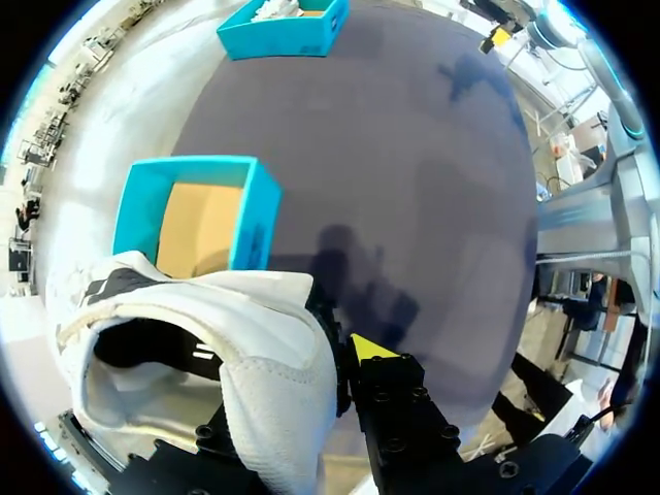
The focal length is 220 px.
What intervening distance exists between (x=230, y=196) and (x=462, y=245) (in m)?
0.479

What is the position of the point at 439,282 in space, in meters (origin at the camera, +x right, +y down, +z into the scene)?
(0.217, 0.058, 0.384)

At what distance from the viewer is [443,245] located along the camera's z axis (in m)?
0.386

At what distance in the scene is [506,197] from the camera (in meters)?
0.384

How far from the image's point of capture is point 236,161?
10.28 inches

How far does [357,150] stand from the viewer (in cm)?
39.6

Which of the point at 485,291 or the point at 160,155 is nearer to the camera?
the point at 485,291

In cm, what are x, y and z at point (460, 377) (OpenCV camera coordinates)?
(30.5, 29.0, 37.5)

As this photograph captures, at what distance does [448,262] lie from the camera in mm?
384

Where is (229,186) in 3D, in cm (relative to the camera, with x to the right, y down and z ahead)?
(-19.8, -13.3, 39.2)

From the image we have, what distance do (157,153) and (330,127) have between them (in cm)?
46.7

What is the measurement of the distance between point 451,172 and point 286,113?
0.379 metres

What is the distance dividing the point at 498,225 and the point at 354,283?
36.0cm

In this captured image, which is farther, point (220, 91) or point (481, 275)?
point (220, 91)

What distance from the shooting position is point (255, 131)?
0.404 m

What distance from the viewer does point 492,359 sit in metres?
0.373

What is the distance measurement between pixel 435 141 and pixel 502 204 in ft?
0.716

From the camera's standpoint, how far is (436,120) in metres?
0.394

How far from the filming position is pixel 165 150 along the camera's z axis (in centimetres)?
41.1

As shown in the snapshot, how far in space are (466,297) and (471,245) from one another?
10.8 centimetres
